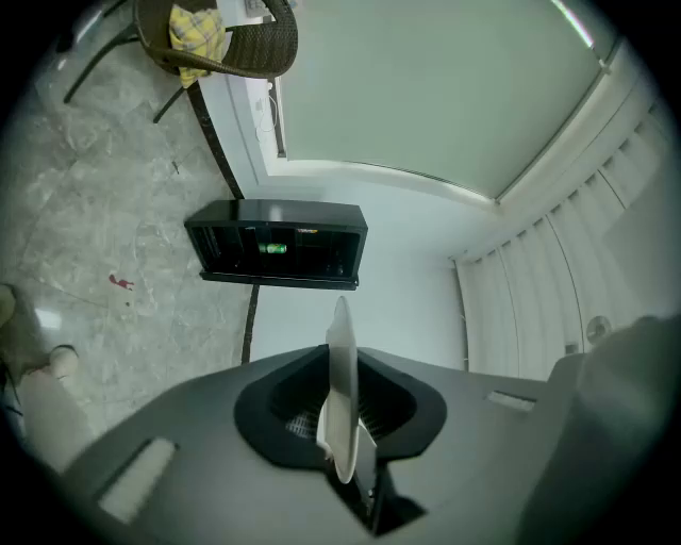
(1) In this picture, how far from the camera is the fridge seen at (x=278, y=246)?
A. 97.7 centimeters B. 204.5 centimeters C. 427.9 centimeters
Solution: A
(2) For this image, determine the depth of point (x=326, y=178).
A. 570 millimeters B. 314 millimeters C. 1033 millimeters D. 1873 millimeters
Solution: C
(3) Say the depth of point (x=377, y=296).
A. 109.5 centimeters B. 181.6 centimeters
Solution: B
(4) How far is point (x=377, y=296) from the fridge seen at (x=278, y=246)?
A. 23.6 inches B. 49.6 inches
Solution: B
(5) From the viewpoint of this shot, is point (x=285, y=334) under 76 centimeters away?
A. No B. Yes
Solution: A
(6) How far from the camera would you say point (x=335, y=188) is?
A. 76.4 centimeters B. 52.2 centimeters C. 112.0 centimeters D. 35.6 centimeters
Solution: C
